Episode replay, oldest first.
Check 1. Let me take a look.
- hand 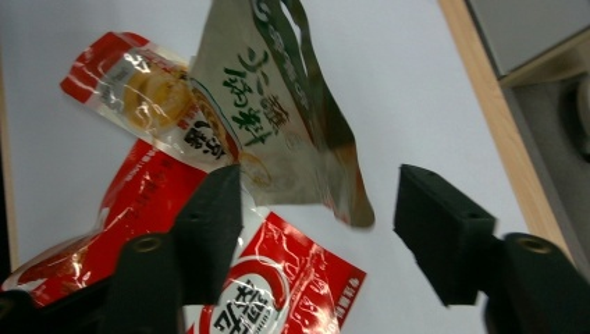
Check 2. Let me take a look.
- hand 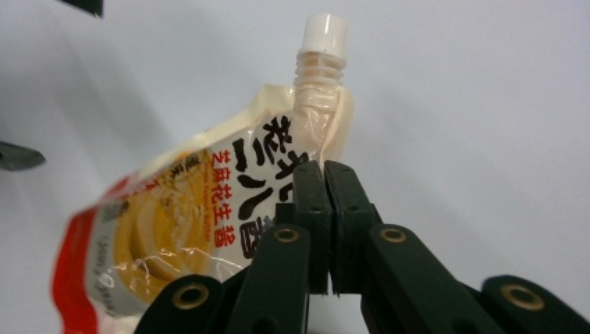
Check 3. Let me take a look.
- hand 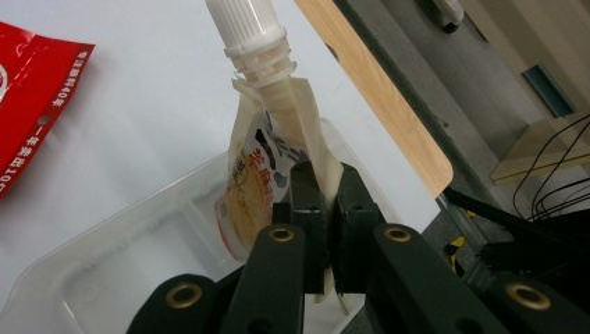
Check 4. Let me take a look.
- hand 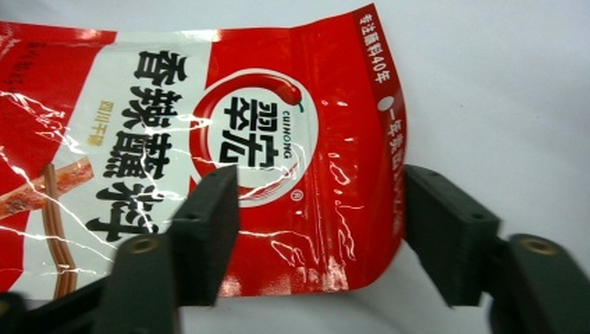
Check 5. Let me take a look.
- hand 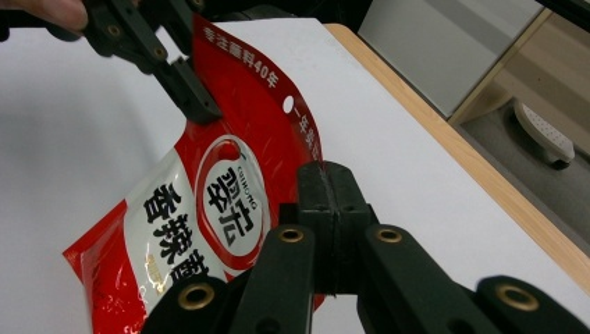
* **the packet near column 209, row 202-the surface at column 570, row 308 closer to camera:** the packet near column 209, row 202
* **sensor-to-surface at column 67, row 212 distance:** 25.4 centimeters
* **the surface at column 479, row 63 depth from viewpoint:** 128.5 centimeters
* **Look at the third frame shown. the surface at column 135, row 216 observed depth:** 24.8 centimeters
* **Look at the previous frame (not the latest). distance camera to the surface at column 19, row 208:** 11.7 centimeters
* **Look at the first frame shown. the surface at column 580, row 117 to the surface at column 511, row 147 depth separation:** 101.3 centimeters
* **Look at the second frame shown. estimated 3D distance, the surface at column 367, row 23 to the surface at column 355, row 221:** 19.8 centimeters
